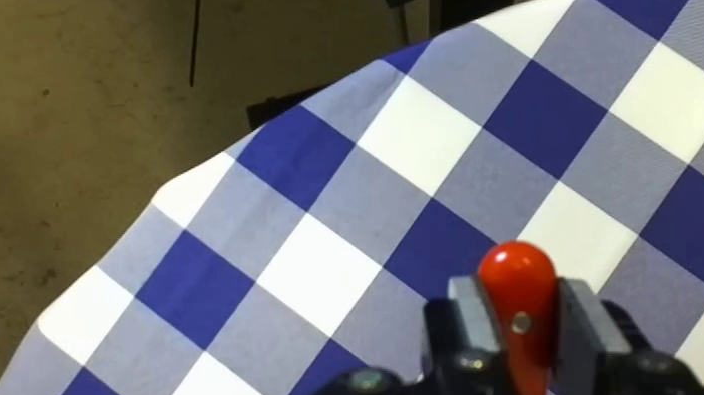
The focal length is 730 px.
* **pixel (57, 48) camera depth:** 120.7 centimeters
* **greater camera distance (pixel (374, 161), pixel (530, 388)):** Pixel (374, 161)
* **viewer distance to pixel (109, 238):** 115.5 centimeters
* **pixel (45, 305) or pixel (391, 307) farther away:** Pixel (45, 305)
